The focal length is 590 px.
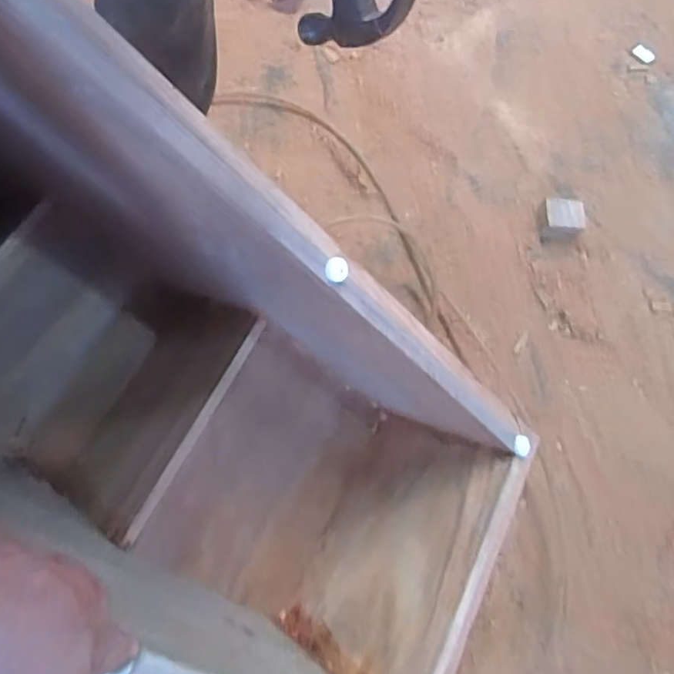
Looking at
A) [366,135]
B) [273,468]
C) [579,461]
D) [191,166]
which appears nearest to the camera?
[191,166]

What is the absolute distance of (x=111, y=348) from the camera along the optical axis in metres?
0.791

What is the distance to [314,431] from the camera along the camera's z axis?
2.494ft

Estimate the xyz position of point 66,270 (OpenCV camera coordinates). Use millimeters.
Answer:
(-345, -93, 749)

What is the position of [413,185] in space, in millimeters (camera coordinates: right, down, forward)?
(122, -252, 922)

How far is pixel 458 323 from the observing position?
860 mm

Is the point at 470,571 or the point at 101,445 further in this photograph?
the point at 101,445

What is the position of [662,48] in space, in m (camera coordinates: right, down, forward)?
(0.602, -0.536, 1.005)

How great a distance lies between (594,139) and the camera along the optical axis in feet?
3.164

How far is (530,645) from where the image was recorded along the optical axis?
2.562 feet

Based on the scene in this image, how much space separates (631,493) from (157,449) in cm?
58.0

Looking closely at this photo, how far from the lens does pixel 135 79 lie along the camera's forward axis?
0.361 metres

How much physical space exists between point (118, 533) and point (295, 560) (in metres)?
0.213

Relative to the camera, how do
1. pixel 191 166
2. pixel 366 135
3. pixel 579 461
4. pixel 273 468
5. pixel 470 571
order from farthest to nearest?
pixel 366 135, pixel 579 461, pixel 273 468, pixel 470 571, pixel 191 166

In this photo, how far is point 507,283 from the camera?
885mm

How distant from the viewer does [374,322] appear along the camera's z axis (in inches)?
20.69

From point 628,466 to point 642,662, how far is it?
203mm

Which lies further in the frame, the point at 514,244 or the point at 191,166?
the point at 514,244

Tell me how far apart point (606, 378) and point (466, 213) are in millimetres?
302

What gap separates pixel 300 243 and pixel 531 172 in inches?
24.60

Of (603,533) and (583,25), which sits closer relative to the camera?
(603,533)

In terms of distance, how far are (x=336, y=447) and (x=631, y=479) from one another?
37.7cm

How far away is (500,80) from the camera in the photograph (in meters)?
0.986
